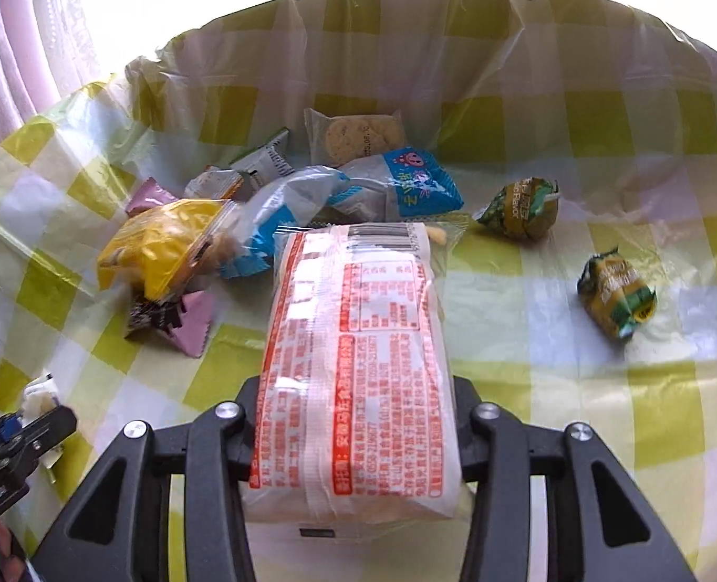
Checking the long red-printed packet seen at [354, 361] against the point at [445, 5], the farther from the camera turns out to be the point at [445, 5].
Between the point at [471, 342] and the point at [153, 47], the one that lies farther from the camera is the point at [153, 47].
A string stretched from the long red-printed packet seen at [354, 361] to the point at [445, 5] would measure 10 inches.
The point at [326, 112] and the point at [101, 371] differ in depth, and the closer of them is the point at [101, 371].
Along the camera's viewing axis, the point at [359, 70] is 8 inches out.
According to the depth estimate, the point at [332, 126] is 9 inches from the camera.
